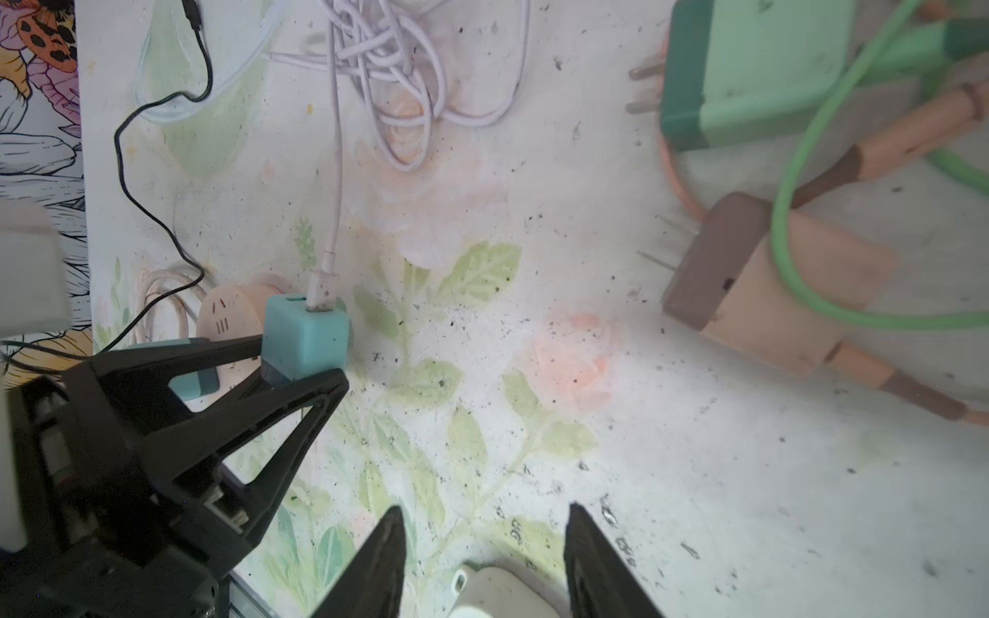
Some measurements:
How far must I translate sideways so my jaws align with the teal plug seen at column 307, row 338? left: 8.5 cm
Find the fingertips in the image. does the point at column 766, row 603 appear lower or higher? lower
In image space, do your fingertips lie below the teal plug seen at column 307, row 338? yes
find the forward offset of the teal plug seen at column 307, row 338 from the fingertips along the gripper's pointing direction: 7.9 cm
